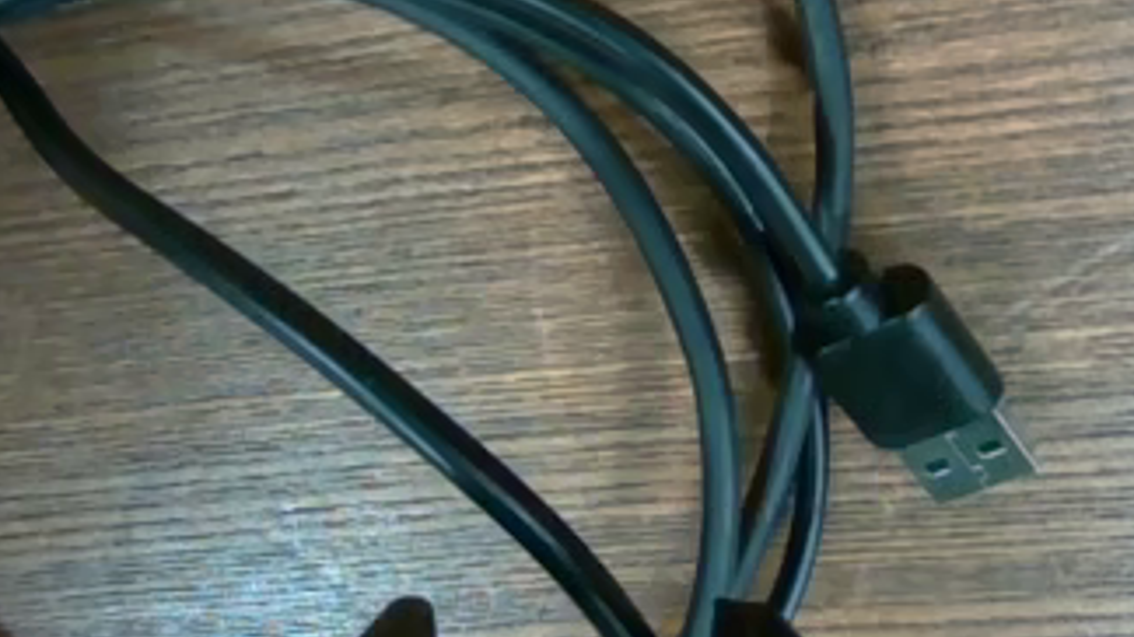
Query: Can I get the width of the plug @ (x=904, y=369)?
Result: 1.5 centimeters
